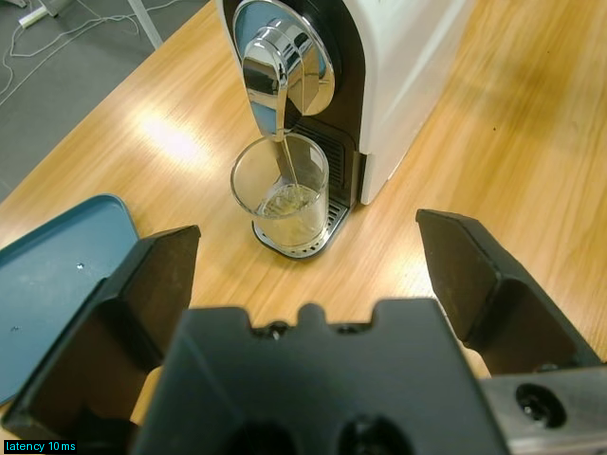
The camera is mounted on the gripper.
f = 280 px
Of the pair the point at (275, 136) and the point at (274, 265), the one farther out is the point at (274, 265).
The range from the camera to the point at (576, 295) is twenty-five centimetres.
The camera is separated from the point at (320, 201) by twenty-two centimetres.
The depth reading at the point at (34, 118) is one hundred fifty-three centimetres.
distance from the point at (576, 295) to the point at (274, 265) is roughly twenty-nine centimetres
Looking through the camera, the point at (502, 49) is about thirty-seven centimetres away.
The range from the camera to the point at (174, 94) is forty centimetres.
